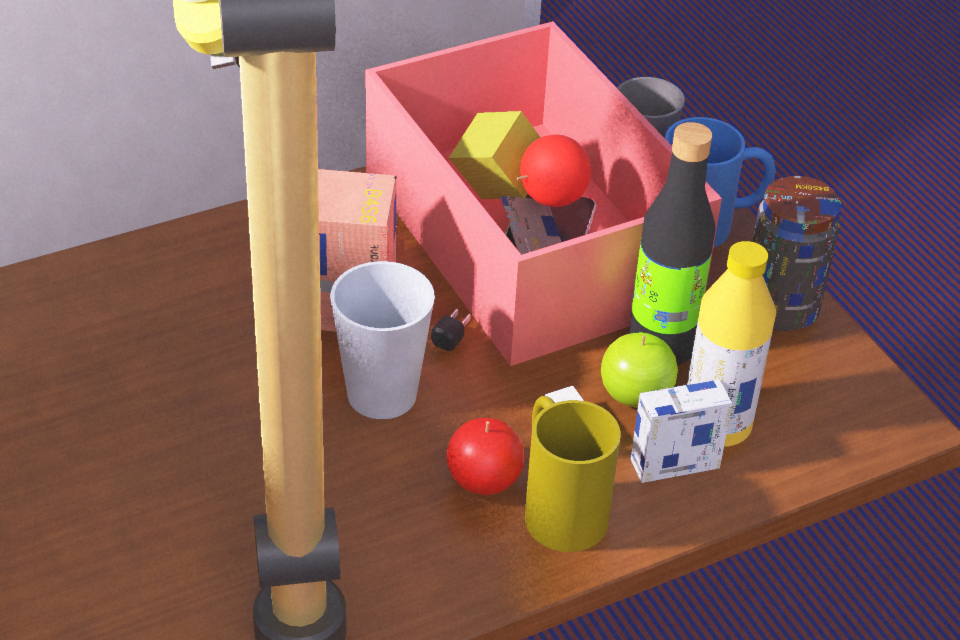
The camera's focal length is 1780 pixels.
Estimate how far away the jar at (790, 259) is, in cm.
159.6
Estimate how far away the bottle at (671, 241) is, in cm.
147.5
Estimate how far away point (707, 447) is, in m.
1.440
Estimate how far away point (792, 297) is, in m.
1.555
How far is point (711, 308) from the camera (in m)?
1.402
